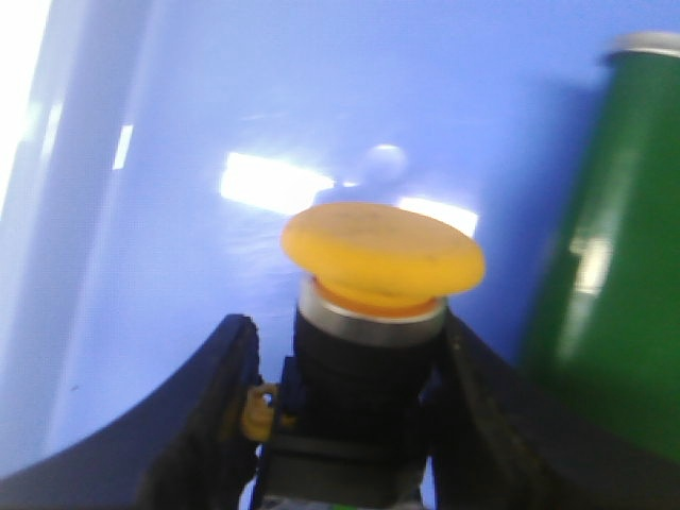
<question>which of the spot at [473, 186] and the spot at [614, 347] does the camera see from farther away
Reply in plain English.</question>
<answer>The spot at [473, 186].</answer>
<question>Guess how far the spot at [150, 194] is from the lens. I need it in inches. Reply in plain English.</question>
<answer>Looks like 8.7 in.</answer>
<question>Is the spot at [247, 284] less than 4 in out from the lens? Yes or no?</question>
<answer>No</answer>
